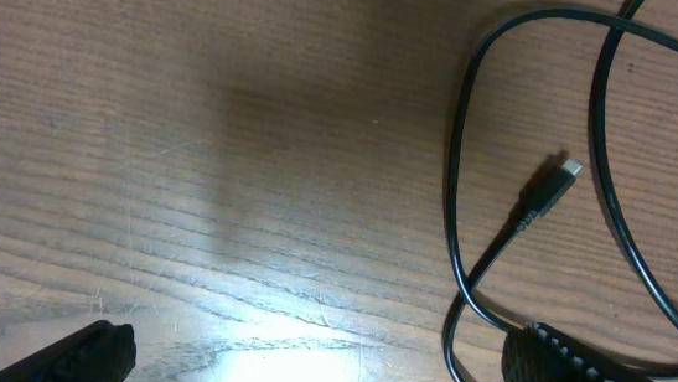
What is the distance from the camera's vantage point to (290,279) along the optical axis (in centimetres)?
17.4

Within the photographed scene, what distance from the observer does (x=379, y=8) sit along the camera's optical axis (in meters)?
0.170

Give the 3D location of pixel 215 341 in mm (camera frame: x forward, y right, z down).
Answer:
(173, -55, 66)

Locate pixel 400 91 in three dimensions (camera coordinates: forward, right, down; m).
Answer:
(0.173, 0.026, -0.042)

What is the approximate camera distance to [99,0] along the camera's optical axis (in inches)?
6.28

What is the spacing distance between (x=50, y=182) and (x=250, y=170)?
84 millimetres

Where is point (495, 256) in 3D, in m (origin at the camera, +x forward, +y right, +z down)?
(0.180, 0.069, 0.029)

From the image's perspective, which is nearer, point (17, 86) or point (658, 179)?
point (17, 86)

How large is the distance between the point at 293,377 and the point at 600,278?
149 mm

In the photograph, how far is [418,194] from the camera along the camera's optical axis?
6.97 inches

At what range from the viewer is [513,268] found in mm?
184

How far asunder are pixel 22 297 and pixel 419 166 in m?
0.179

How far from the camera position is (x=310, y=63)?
6.66 inches

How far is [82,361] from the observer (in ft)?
0.252

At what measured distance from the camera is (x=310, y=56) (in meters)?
0.169

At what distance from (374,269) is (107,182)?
120 millimetres

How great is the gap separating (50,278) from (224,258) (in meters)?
0.075

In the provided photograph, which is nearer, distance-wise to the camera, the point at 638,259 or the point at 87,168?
the point at 87,168

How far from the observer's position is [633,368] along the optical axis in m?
0.194

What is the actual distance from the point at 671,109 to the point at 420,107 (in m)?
0.114
